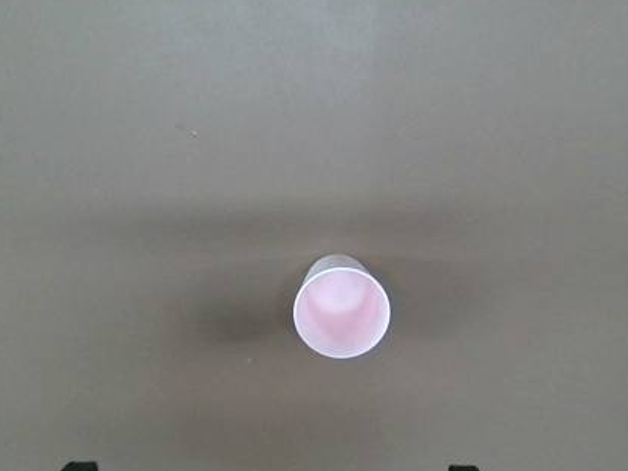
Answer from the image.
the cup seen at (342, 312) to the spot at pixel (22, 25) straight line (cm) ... 36.7
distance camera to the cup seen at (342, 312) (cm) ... 54.3
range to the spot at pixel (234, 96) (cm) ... 50.7
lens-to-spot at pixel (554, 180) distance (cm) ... 53.2
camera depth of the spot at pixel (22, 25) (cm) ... 48.8
